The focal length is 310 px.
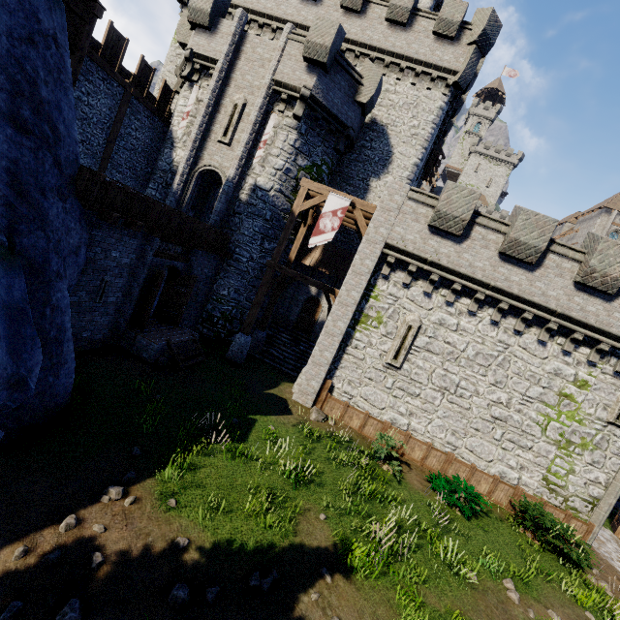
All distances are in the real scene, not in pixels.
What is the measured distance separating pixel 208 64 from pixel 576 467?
1035 inches

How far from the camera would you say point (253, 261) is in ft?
58.5

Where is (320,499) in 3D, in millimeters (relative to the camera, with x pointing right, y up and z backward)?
(284, -5293, -8664)

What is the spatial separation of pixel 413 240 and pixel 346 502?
33.3 ft

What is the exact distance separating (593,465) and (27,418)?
19238mm

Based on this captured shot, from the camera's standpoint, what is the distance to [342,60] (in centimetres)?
1627

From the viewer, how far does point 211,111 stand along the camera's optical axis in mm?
17188

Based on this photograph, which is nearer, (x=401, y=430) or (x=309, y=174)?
(x=401, y=430)

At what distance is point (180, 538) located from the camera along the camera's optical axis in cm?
591

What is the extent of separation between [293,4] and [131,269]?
20976 mm

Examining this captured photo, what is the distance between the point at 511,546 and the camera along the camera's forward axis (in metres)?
10.8

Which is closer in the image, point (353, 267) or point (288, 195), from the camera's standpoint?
point (353, 267)

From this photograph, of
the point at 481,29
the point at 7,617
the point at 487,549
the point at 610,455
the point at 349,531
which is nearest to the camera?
the point at 7,617

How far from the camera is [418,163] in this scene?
64.0 ft

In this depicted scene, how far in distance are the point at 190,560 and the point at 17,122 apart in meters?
9.36

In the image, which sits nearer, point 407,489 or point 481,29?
point 407,489

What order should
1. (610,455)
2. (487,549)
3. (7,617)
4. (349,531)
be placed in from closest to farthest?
(7,617)
(349,531)
(487,549)
(610,455)

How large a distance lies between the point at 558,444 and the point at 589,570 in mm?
4262

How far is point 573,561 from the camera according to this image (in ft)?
37.9

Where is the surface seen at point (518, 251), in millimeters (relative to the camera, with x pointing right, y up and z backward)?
(8260, 2319, -12266)

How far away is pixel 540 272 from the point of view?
40.9ft

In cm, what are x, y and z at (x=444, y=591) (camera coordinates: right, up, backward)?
(332, -696, -766)

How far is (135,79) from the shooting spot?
55.3 ft
